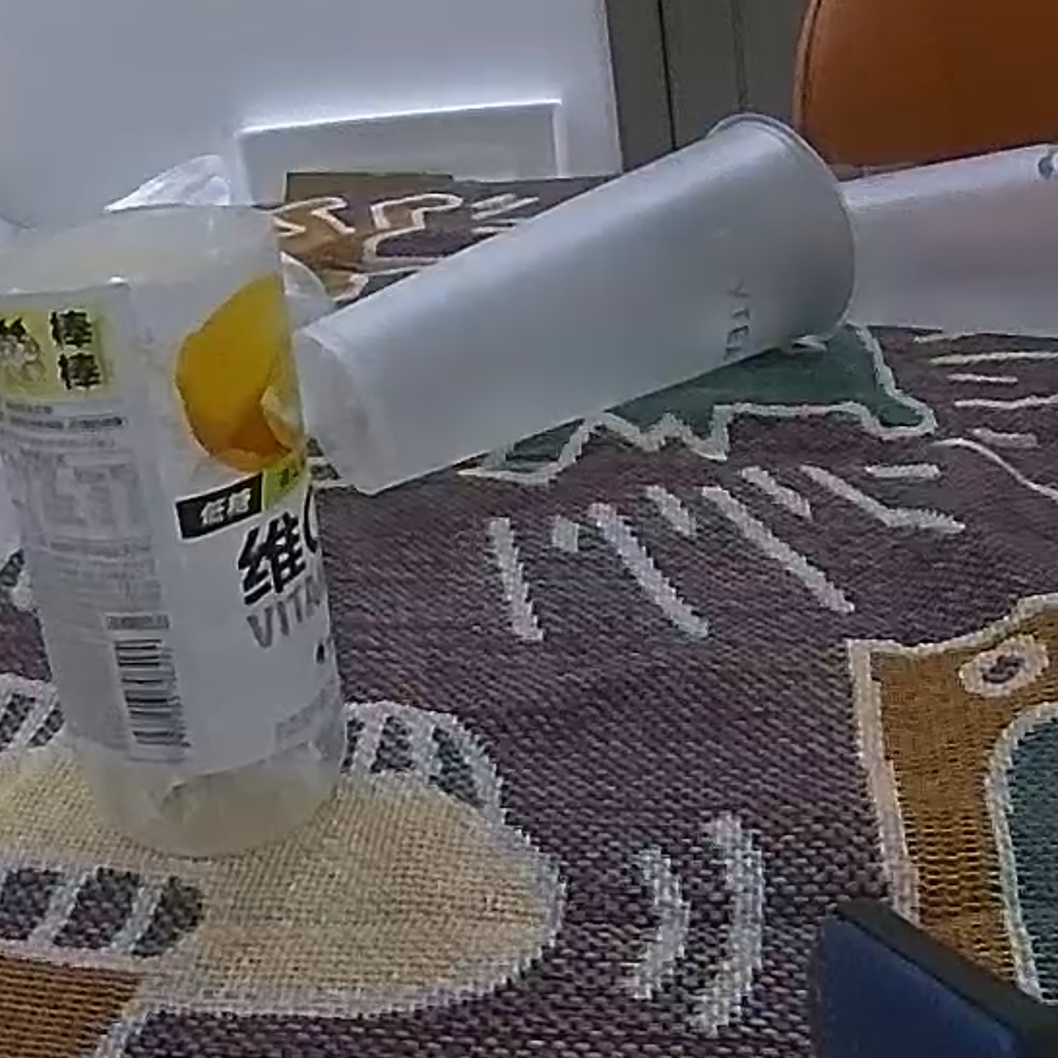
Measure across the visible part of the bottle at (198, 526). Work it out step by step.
True span ≈ 5.7 cm
Edges: (26, 560), (315, 504)
Span in the image = √((315 - 26)² + (560 - 504)²) = 294 px
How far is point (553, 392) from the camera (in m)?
0.440
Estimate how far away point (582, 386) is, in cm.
44.3
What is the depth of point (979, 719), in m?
0.289
